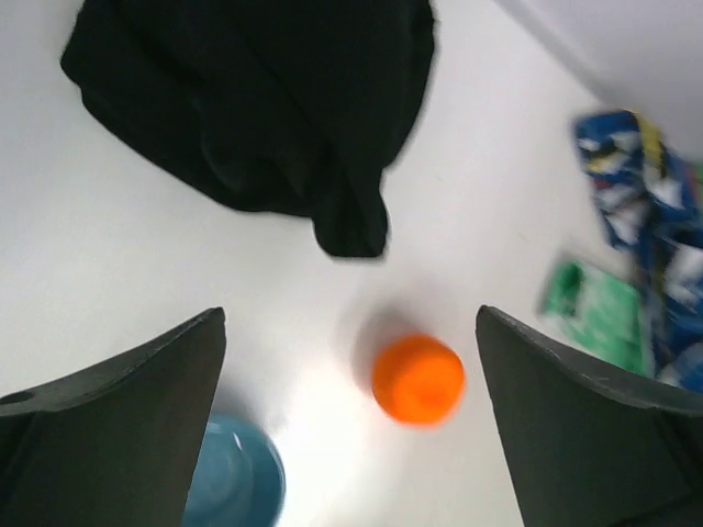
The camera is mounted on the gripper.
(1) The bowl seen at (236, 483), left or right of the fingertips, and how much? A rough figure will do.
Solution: To be in line with the bowl seen at (236, 483), the fingertips should slide 3 inches to the left.
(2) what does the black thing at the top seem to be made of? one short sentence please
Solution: it looks like it's made of soft fabric.
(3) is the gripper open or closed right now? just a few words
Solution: it's open
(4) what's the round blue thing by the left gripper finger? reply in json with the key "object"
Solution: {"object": "a bowl or dish, partly hidden"}
